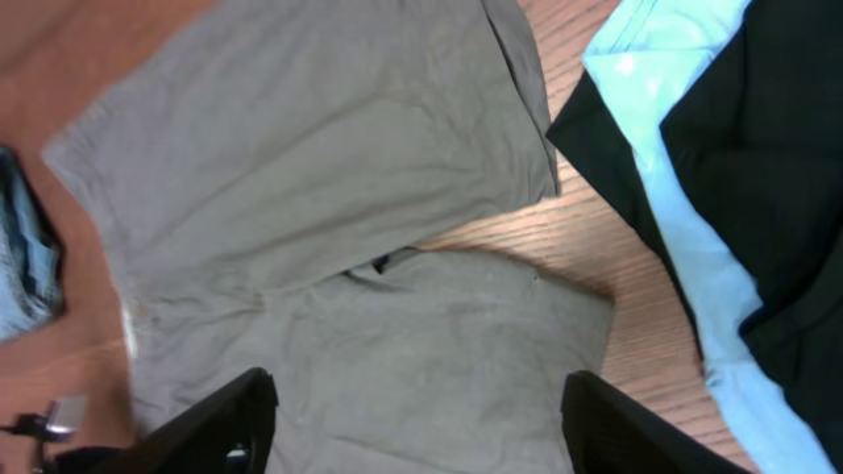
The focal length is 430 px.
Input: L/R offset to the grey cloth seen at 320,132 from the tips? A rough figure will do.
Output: Roughly 0.09 m to the left for the grey cloth seen at 320,132.
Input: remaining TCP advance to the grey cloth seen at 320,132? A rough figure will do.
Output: Around 0.32 m forward.
